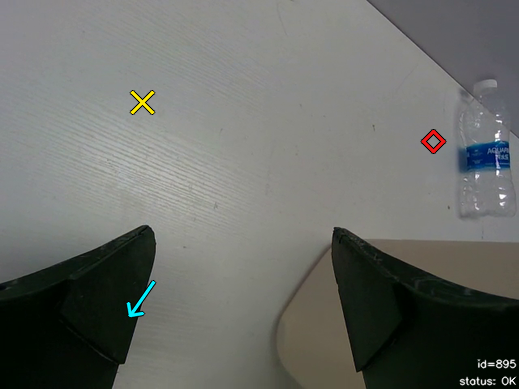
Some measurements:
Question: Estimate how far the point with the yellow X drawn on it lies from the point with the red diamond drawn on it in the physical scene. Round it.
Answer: 44 cm.

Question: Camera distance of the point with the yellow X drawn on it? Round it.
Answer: 30 cm.

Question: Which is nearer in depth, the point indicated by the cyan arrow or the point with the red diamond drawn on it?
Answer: The point indicated by the cyan arrow.

